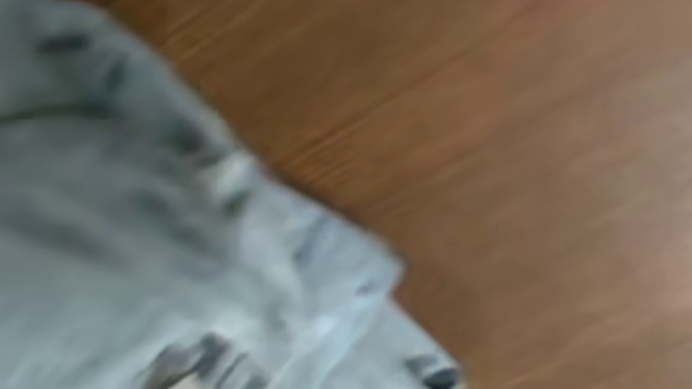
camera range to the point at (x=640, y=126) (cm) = 21.1
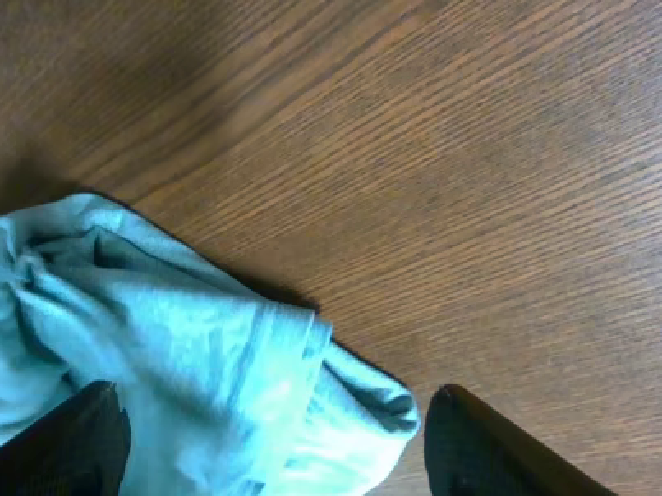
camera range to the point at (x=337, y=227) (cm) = 20.8
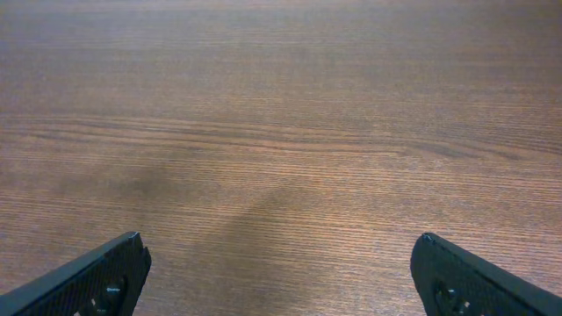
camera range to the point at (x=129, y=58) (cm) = 37.5
